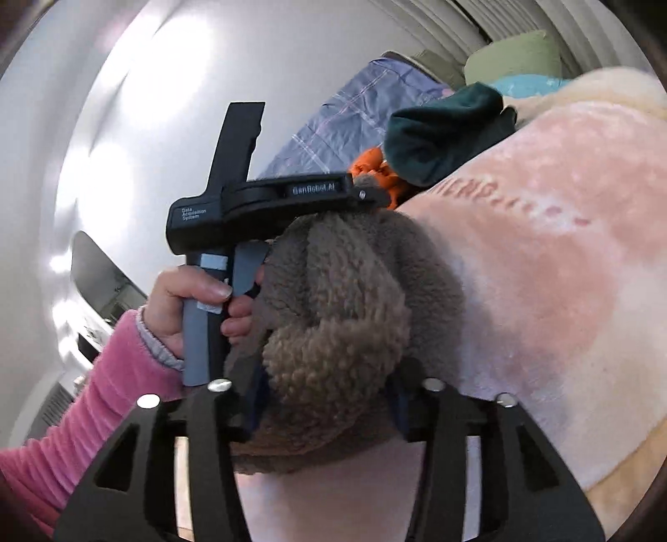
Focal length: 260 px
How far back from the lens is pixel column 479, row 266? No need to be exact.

18 cm or so.

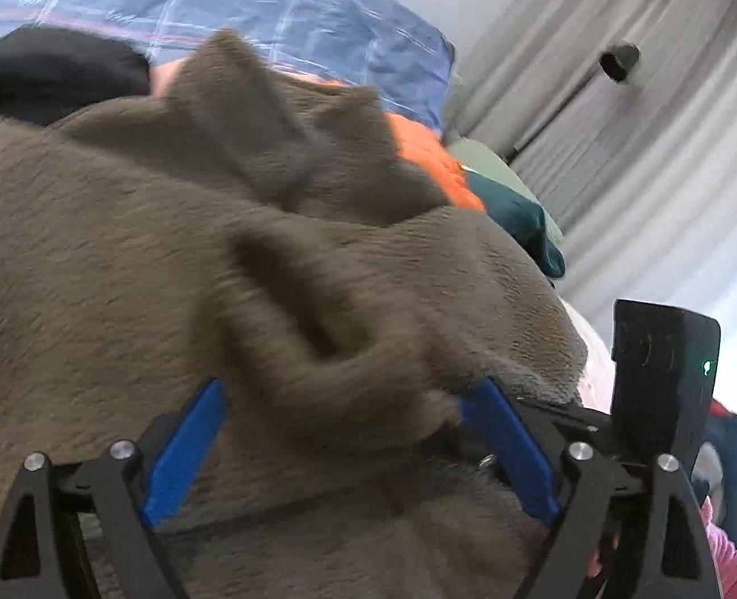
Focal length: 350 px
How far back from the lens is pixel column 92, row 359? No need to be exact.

12 cm or so.

